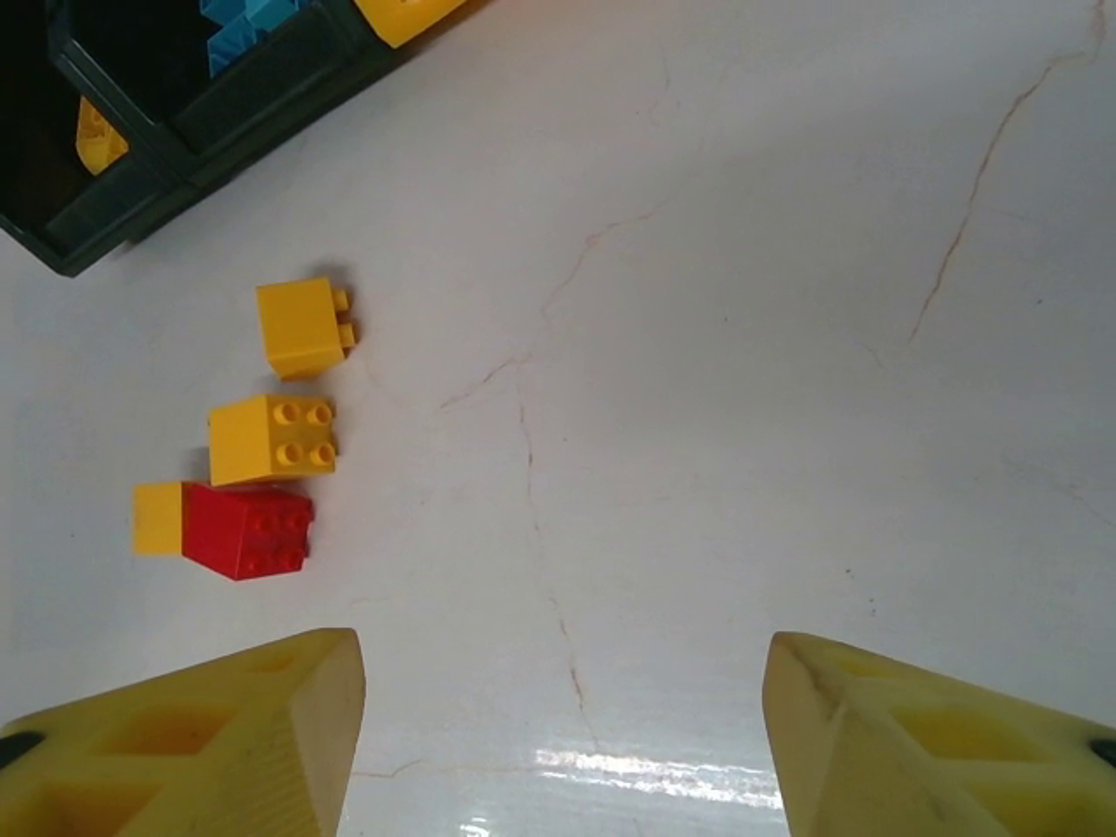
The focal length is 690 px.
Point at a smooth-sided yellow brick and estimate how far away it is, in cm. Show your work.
Pixel: (157, 501)
Edge pixels: (158, 483), (158, 553)
Size in the image = 553 - 483 = 70 px
Physical size ~ 3.0 cm
Depth = focal length * physical size / size in the image = 690 * 3.0 / 70 = 29.6 cm
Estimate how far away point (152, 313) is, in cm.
36.7
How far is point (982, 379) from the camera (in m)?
0.168
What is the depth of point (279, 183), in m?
0.316
